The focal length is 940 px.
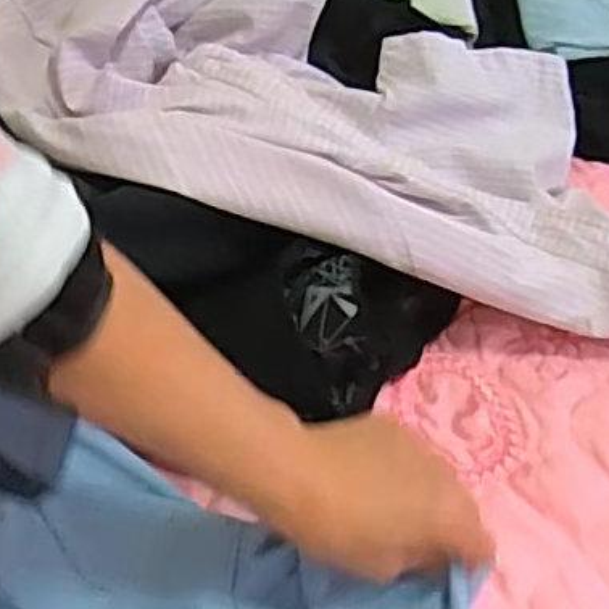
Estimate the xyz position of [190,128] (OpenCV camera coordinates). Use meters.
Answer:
(-0.073, -0.114, 0.594)

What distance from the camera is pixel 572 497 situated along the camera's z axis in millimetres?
601

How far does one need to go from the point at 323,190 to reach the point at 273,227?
0.038 metres

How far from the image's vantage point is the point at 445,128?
2.273ft

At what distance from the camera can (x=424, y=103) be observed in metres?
0.687

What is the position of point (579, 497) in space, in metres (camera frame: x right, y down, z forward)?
(0.171, 0.117, 0.601)

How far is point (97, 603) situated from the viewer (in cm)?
50.5

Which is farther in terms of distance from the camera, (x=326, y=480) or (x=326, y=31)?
(x=326, y=31)

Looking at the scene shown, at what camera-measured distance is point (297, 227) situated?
57.4 cm

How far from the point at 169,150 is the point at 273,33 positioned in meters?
0.159

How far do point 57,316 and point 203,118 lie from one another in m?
0.301

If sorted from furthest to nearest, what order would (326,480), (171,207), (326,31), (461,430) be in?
(326,31)
(461,430)
(171,207)
(326,480)

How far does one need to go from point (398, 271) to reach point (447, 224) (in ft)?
0.150

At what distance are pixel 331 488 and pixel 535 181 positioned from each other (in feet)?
1.199

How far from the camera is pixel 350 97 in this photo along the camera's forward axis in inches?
26.70

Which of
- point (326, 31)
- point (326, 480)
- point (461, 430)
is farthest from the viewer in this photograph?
point (326, 31)

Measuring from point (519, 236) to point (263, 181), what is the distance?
0.630ft

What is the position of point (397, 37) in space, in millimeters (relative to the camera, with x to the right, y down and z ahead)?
(72, -207, 706)

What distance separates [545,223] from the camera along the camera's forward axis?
657mm

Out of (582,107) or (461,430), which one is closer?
(461,430)

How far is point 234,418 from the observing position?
40.5 centimetres

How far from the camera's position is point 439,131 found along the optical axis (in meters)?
0.690

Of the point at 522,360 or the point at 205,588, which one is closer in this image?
the point at 205,588
